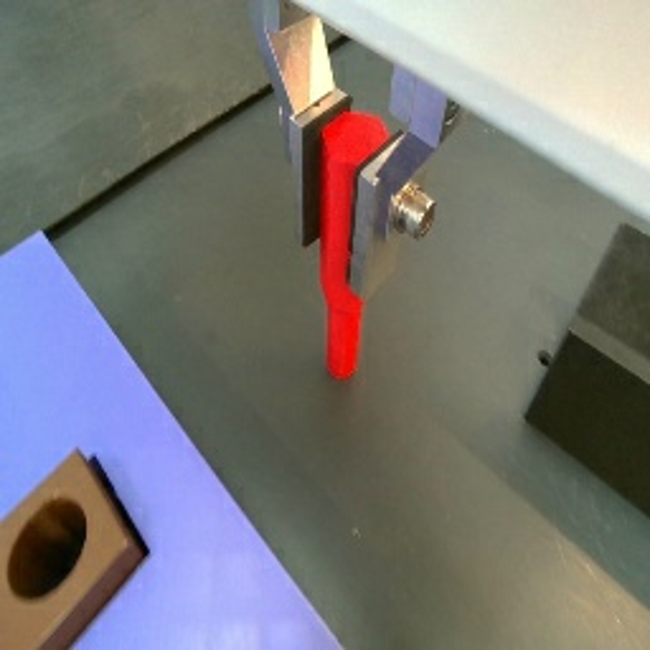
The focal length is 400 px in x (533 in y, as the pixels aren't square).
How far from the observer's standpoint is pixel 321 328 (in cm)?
21.6

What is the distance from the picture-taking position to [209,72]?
31.4 centimetres

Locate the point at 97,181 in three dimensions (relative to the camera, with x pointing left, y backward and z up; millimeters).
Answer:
(150, -270, 75)

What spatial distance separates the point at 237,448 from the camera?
183 millimetres

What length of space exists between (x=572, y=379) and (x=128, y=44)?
31.6 cm

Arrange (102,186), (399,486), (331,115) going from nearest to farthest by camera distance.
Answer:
(331,115) < (399,486) < (102,186)

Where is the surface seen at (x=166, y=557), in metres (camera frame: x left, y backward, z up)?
(0.041, -0.108, -0.047)

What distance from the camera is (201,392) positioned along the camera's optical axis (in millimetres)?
198

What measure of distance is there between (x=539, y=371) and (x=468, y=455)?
0.06 m

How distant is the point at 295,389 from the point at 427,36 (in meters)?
0.14

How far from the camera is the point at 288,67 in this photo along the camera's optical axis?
0.13m

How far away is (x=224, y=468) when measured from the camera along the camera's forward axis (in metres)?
0.18

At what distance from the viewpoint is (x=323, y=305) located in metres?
0.22

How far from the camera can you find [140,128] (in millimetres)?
286

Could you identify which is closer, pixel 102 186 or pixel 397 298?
pixel 397 298

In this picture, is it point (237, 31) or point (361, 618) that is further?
point (237, 31)

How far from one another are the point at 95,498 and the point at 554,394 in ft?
0.56

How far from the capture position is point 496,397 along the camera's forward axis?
0.626 feet

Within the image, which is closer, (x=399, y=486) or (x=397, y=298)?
(x=399, y=486)

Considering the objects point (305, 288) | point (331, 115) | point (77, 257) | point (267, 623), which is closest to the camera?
point (267, 623)

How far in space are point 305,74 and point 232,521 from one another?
0.355ft

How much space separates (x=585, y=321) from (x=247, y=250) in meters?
0.19

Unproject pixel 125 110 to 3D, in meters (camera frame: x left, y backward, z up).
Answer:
(0.136, -0.280, 0.116)
